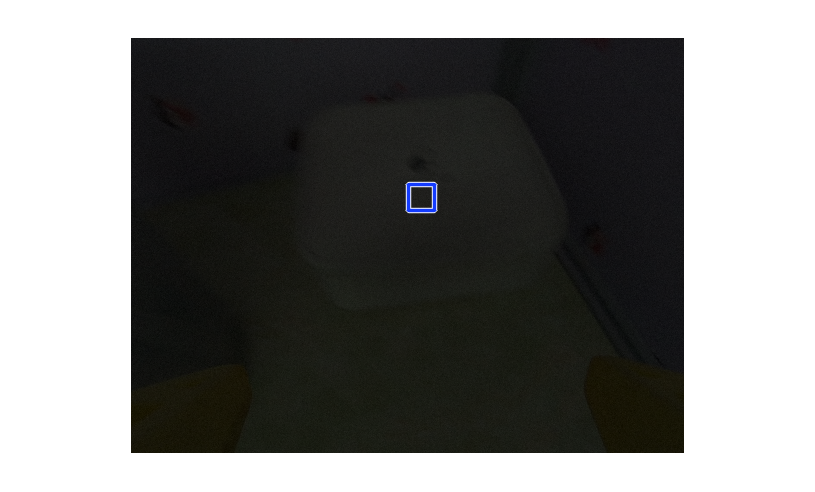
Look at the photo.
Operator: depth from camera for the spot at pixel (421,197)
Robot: Somewhere near 328 millimetres.
